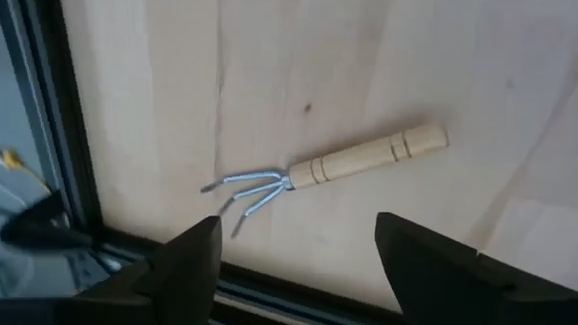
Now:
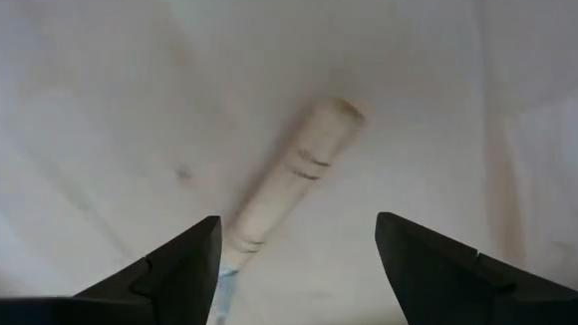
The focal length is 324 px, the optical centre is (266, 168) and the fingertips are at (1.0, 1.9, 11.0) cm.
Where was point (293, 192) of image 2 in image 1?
[380, 160]
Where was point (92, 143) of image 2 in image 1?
[269, 52]
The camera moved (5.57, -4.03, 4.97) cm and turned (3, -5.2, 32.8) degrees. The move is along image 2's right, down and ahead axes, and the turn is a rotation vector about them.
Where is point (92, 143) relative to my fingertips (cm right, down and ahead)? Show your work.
Match in image 1: (269, 52)
Lens distortion: small
Without the rotation = (269, 52) rotated by (-3, 5.2, -32.8) degrees = (239, 79)
Disparity in x = 239 - 92 = 147 px
Pixels from centre = 239 - 266 = -27 px
Depth = (focal length * move right - pixels from centre * move ahead) / disparity = (324 * 5.57 - (-27) * 4.97) / 147 = (1804.68 - (-134.19)) / 147 = 1938.87 / 147 = 13.2 cm
Right of the camera = (x - centre x) * depth / focal length = (92 - 266) * 13.2 / 324 = -7.1 cm
Down from the camera = (y - centre y) * depth / focal length = (143 - 168) * 13.2 / 324 = -1.0 cm
From the fingertips = (right, down, depth) - fingertips = (-7.1, -1.0, 13.2) - (1.0, 1.9, 11.0) = (-8.1, -2.9, 2.2) cm
Would closing now pinch that exact spot? no
